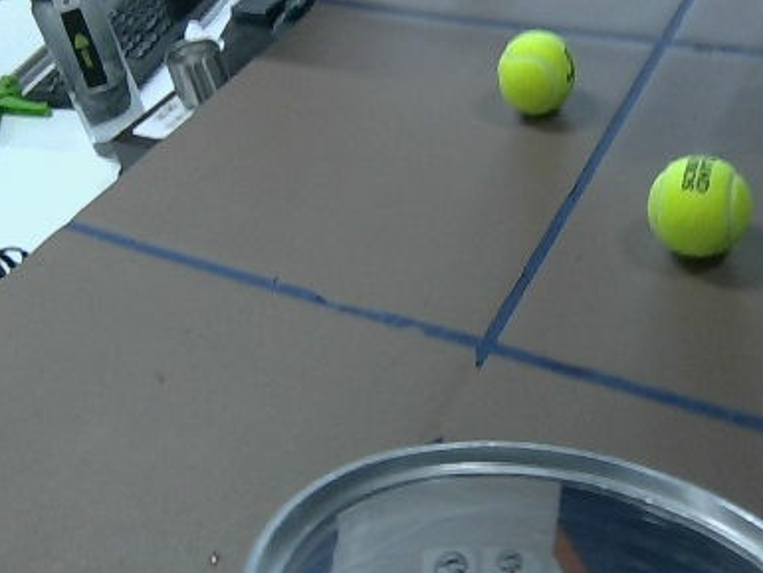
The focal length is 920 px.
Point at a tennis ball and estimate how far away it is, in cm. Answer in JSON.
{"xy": [700, 199], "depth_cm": 61.1}
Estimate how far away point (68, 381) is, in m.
0.635
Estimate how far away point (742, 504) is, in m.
0.495
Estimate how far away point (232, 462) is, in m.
0.562
